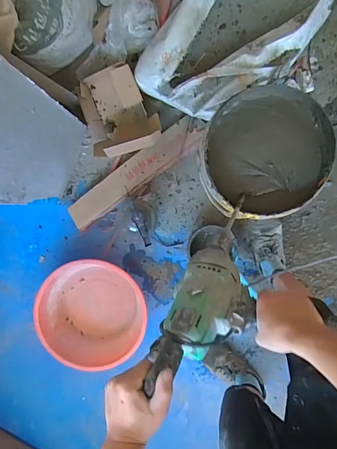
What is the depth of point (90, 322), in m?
1.079
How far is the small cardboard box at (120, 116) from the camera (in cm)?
111.6
